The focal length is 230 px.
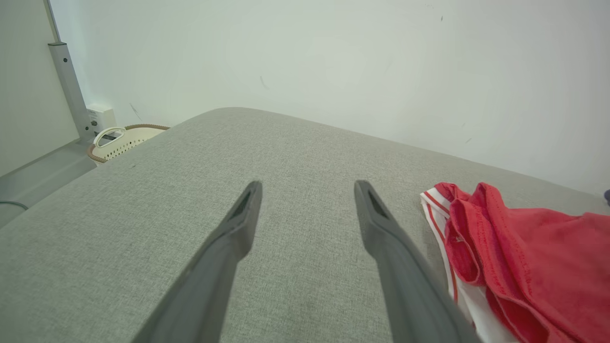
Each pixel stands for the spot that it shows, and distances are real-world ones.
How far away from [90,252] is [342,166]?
27.1cm

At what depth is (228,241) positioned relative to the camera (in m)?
0.075

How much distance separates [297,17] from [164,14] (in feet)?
1.161

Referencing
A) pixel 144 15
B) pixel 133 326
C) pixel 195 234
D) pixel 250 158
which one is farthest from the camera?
pixel 144 15

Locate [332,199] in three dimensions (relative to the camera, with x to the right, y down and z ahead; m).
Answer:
(0.032, 0.019, 0.252)

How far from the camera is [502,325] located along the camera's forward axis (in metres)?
0.155

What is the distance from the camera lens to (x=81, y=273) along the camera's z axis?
0.538 feet

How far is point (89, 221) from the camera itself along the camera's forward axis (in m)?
0.200

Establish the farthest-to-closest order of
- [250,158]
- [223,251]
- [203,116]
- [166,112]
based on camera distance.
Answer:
[166,112], [203,116], [250,158], [223,251]

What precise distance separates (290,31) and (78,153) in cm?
77.5

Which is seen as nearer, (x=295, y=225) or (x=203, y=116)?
(x=295, y=225)

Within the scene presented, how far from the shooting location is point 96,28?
0.628 metres

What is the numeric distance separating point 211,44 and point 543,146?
0.868 metres

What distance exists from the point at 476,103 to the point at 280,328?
0.627m

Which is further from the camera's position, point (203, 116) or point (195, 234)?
point (203, 116)

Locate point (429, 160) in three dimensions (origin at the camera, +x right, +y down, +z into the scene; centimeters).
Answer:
(20.4, -3.6, 37.2)

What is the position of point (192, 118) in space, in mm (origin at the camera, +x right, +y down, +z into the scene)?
(-204, -117, 421)

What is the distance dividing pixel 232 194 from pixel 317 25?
1.562 ft

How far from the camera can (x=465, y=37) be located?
0.469 metres

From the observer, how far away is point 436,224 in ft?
0.756

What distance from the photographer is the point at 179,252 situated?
0.610 feet

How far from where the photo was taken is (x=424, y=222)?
241mm

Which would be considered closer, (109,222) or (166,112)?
(109,222)
